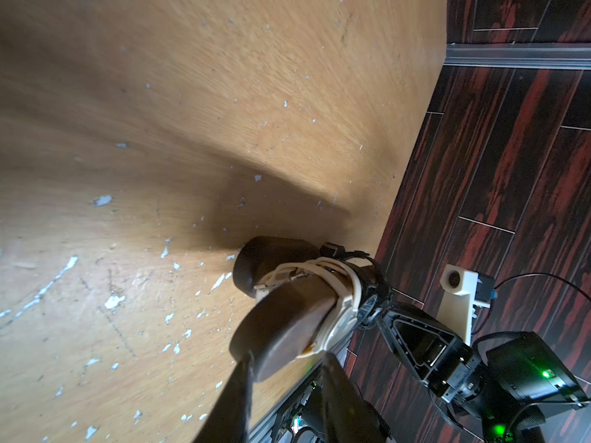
Of the stand near [281, 330] and the surface at [535, 188], the more distant from the viewpoint is the surface at [535, 188].
The depth of the surface at [48, 111] is 8.6 cm.
Comparing the surface at [442, 329] with the table near [74, 192], the nearer to the camera is the table near [74, 192].
In this image, the depth of the surface at [337, 234] is roughly 39.0 cm.
In the depth comparison of the surface at [53, 199] and the surface at [194, 271], the closer one is the surface at [53, 199].
The surface at [48, 111] and the stand near [281, 330] sit about 12.4 cm from each other.
